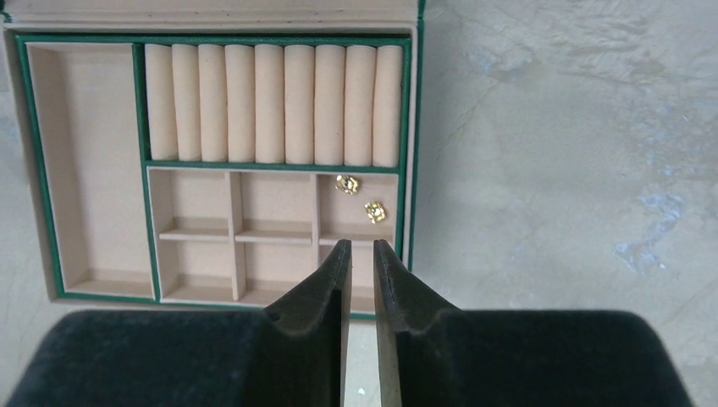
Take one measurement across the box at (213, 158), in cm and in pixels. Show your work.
Real span ≈ 22.2 cm
Edges: (26, 158), (415, 158)
Span in pixels = 415 − 26 = 389 px
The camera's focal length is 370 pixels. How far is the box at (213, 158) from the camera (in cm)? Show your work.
Depth = focal length × real span / span in pixels = 370 × 22.2 / 389 = 21.1 cm
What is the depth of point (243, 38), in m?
0.19
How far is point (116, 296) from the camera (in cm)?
22.8
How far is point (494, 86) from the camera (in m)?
0.24
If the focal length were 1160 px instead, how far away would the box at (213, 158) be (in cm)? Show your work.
Depth = focal length × real span / span in pixels = 1160 × 22.2 / 389 = 66.2 cm
